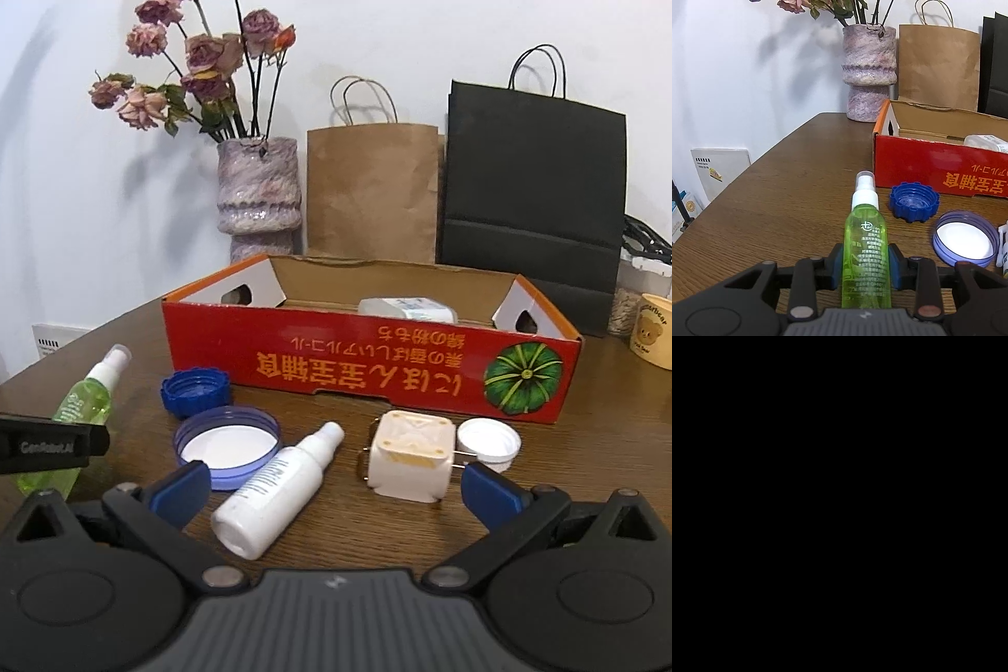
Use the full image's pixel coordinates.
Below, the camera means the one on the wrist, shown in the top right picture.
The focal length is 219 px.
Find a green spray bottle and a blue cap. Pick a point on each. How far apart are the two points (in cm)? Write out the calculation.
Green spray bottle: at (865, 257), depth ≈ 13.3 cm
Blue cap: at (913, 201), depth ≈ 23.2 cm
Gap in the image plane ≈ 6.1 cm
Depth gap = 23.2 − 13.3 = 9.9 cm
Total distance = √(gap in the image plane² + depth gap²) = √(6.1² + 9.9²) = 11.6 cm
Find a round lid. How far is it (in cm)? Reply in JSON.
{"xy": [965, 238], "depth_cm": 20.0}
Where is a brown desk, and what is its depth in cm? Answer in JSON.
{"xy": [766, 204], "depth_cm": 24.5}
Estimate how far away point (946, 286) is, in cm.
9.3
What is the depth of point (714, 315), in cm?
4.7
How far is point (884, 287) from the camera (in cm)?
12.5
